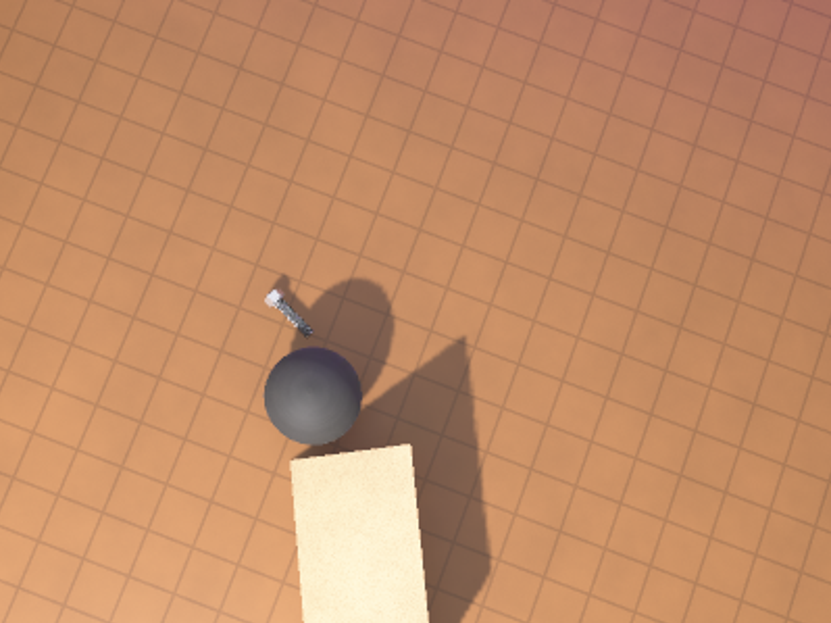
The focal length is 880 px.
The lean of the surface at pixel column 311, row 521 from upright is 48 degrees.
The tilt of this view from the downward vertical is 12 degrees.
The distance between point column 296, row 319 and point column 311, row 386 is 3.2 inches.
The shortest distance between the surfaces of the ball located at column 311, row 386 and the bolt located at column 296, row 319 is 0.7 inches.
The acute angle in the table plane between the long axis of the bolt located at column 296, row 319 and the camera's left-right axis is 46 degrees.
